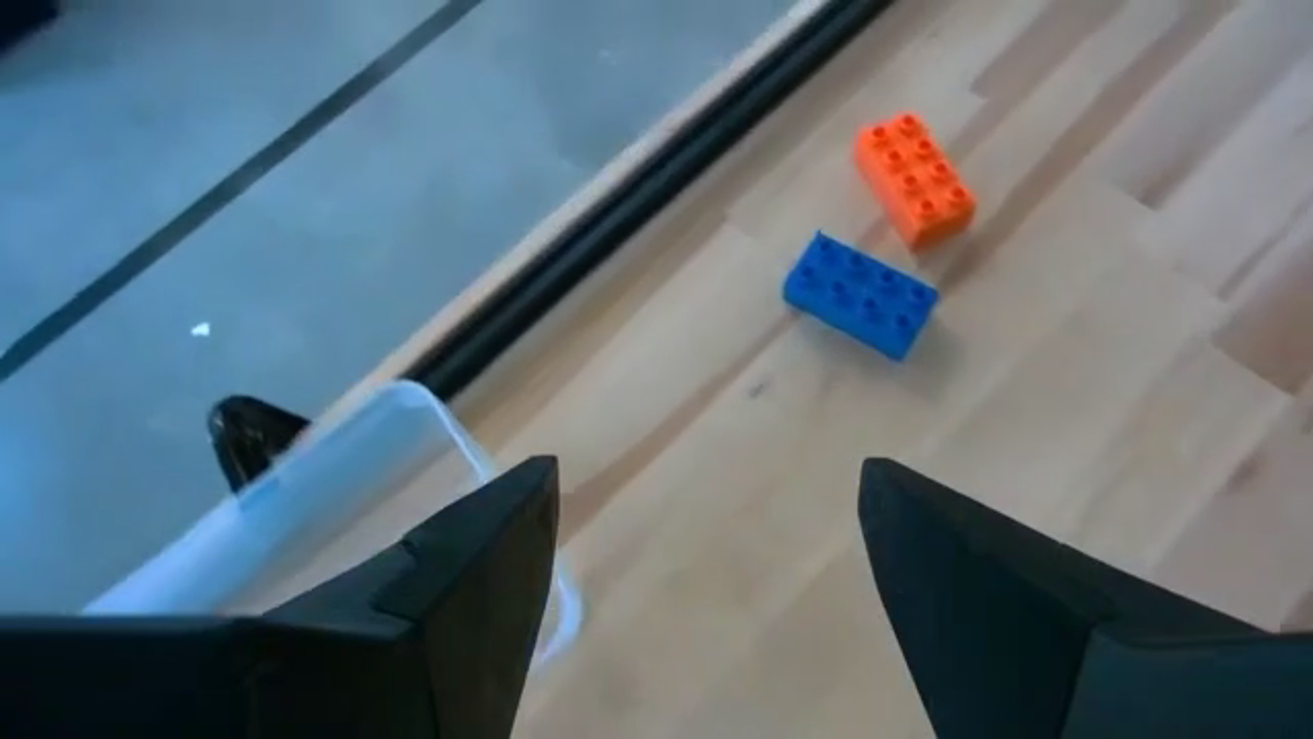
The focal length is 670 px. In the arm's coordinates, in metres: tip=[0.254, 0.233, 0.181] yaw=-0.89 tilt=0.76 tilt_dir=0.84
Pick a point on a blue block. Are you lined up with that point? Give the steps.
Blue block: pixel (872, 300)
Going straight down, the gripper lands at: (754, 591)
Offset right in the picture ~ 0.060 m
Offset up in the picture ~ 0.122 m
Picture right, in the arm's axes = (cos(yaw), sin(yaw)) = (cos(-0.89), sin(-0.89)) = (0.629, -0.777)
Picture up, in the arm's axes = (-sin(yaw), cos(yaw)) = (0.777, 0.629)
Move = offset right * picture right + offset up * picture up = 0.060 * (0.629, -0.777) + 0.122 * (0.777, 0.629) = (0.133, 0.030) m
Target = tip + move = (0.254, 0.233) + (0.133, 0.030) = (0.387, 0.263) m
Distance to move = sqrt(0.133**2 + 0.030**2) = 0.136 m
Lined up (within 0.02 m)? 0.136 >= 0.02, so no
